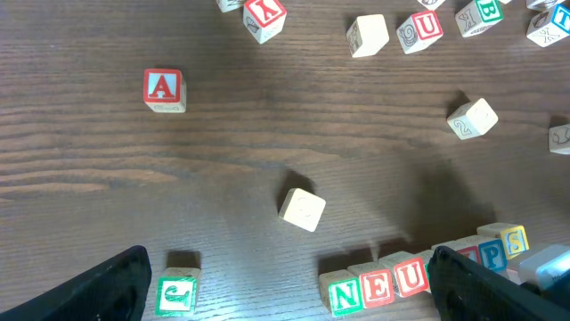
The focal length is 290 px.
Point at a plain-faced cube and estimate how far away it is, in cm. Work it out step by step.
Position in the image: (367, 34)
Endpoints: (363, 16), (372, 55)
Size in the image = √((372 − 363)² + (55 − 16)²) = 40 px
Real size ≈ 4.0 cm
Distance from the camera = focal length × real size / size in the image = 290 × 4.0 / 40 = 29.0 cm
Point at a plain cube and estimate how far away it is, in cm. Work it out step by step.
Position in the image: (474, 119)
Endpoints: (462, 106), (483, 134)
Size in the image = √((483 − 462)² + (134 − 106)²) = 35 px
Real size ≈ 3.6 cm
Distance from the camera = focal length × real size / size in the image = 290 × 3.6 / 35 = 29.8 cm
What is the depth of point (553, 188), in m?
0.342
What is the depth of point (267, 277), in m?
0.273
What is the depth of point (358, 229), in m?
0.294
